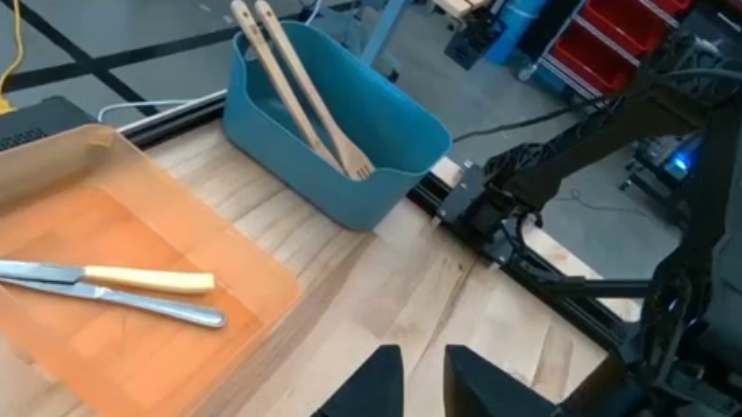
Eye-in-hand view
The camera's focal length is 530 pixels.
Question: Would turning the camera to the right make the knife near [187, 283] drift toward the edge of the frame?
Answer: yes

Question: To centre the knife near [187, 283], which direction would be productive to pan, left or right?
Answer: left

